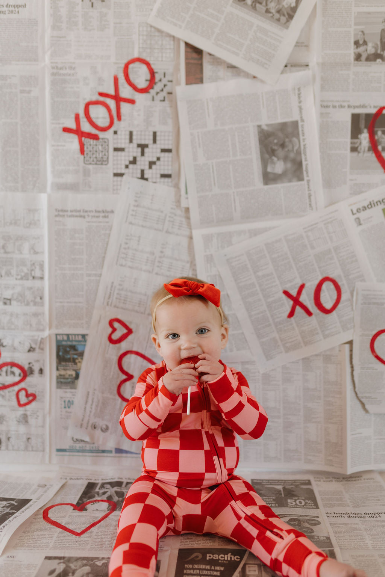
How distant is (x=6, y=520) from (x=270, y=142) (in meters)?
1.03

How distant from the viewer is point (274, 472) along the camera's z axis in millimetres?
1074

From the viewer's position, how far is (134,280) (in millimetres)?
1076

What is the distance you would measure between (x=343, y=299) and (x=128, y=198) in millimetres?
604

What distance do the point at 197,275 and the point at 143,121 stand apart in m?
0.41

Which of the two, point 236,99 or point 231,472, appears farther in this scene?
point 236,99

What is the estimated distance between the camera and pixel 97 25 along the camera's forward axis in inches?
40.1

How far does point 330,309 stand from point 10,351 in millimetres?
840

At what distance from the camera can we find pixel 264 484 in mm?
1014

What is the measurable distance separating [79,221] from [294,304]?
592 millimetres

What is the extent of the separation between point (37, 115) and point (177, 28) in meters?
0.41

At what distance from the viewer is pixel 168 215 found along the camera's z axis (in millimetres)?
1067

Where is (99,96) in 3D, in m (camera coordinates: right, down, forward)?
(-0.23, -0.48, 1.04)

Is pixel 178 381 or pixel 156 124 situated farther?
pixel 156 124

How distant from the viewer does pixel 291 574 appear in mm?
665

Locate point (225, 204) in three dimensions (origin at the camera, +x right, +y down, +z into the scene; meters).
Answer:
(0.08, -0.21, 1.05)

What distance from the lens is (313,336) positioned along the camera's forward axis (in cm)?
106

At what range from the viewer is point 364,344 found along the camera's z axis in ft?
3.46

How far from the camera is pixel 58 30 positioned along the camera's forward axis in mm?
1022

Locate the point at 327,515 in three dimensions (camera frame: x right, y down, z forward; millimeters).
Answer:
(285, 479, 875)

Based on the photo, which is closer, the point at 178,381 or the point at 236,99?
the point at 178,381
